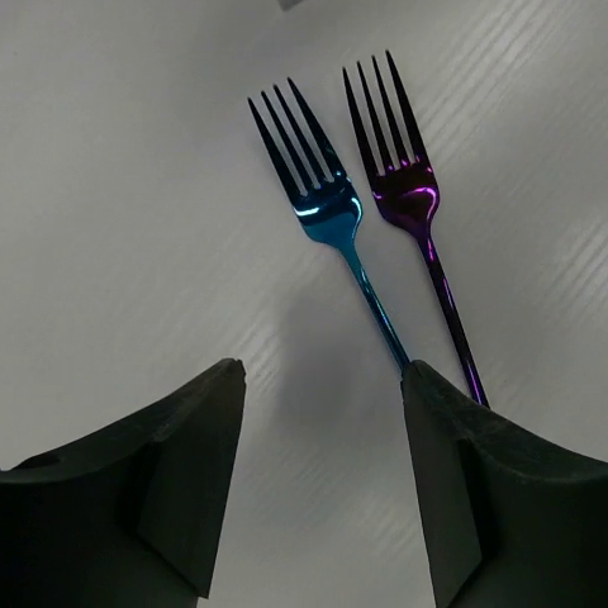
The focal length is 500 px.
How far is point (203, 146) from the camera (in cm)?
18.9
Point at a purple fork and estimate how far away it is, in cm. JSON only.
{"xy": [405, 189], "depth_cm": 18.4}
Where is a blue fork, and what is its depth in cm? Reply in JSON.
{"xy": [327, 205], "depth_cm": 18.6}
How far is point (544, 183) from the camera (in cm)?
18.4
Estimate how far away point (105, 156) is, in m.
0.19
